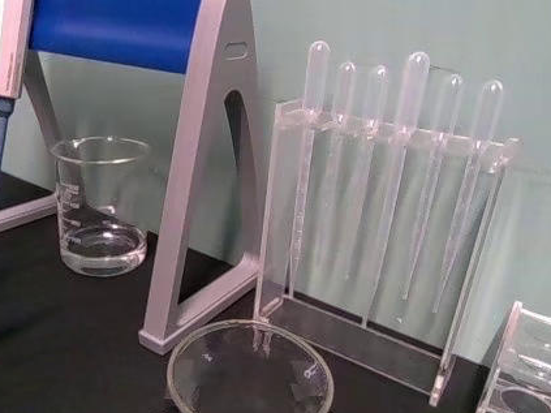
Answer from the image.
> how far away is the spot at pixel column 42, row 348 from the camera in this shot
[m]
0.368
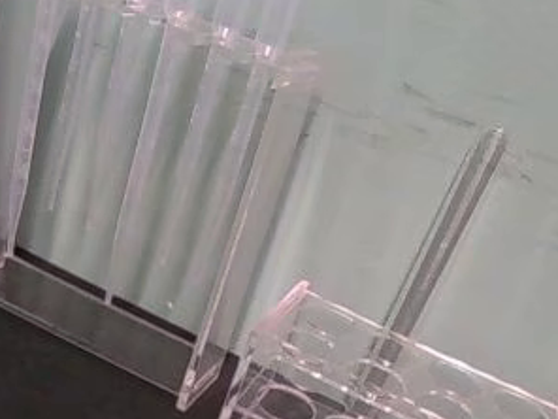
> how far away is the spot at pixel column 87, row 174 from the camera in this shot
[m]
0.450
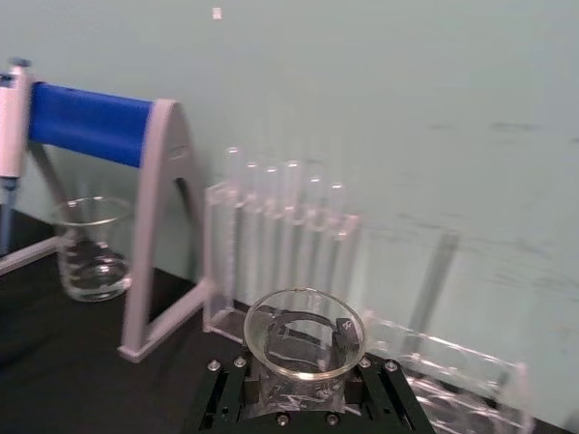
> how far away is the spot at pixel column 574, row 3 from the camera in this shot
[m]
0.278
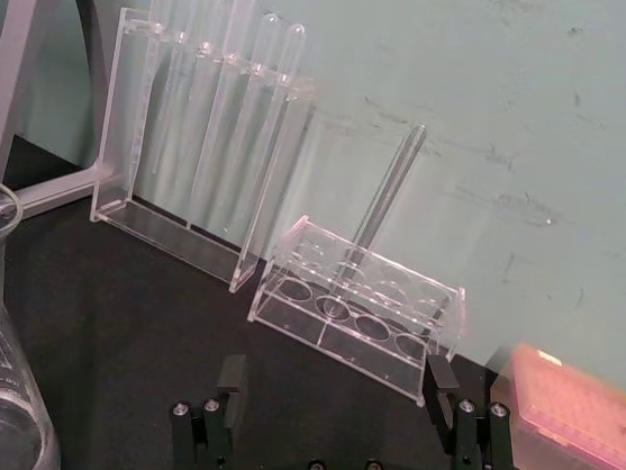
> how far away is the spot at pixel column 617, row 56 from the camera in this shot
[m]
0.302
